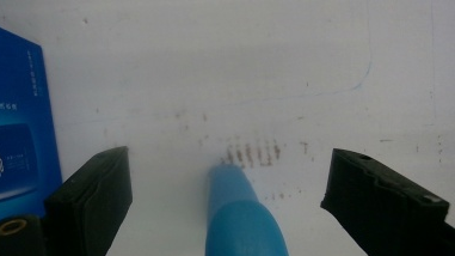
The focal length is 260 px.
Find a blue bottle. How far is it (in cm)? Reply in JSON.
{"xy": [246, 251], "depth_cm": 14.8}
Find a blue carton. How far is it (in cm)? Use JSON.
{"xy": [4, 163], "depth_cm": 22.3}
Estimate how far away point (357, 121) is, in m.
0.31
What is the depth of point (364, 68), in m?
0.30
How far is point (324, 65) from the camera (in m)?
0.30
